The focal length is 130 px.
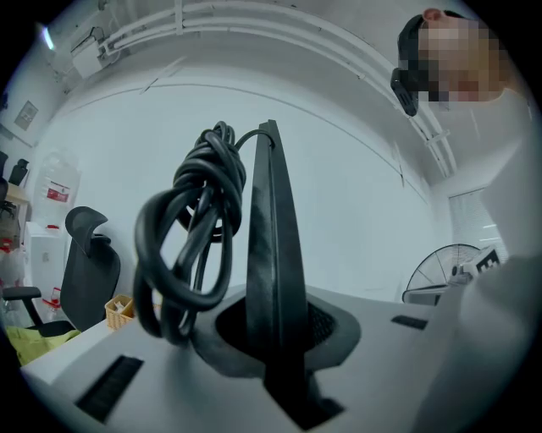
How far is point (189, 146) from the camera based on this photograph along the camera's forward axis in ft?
1.591

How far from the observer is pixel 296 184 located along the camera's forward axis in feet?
1.851

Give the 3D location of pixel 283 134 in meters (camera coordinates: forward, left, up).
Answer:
(0.596, -0.061, 0.423)

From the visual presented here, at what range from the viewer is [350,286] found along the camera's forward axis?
1.768ft

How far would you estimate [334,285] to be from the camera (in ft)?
1.716

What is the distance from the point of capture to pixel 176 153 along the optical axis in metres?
0.469

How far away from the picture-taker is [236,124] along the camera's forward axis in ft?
1.786

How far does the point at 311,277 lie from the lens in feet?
1.675

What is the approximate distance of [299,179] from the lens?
574 millimetres

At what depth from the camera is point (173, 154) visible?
46.5 cm
